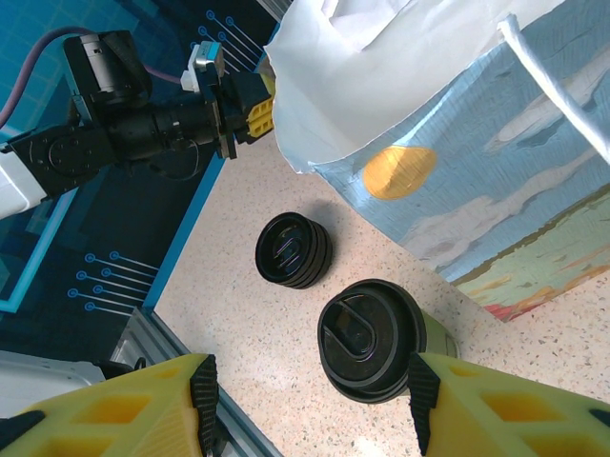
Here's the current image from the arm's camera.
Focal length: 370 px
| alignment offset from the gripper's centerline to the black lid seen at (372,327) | right: 4.4 centimeters, down: 10.4 centimeters |
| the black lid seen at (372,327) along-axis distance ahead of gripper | 13.7 centimeters |
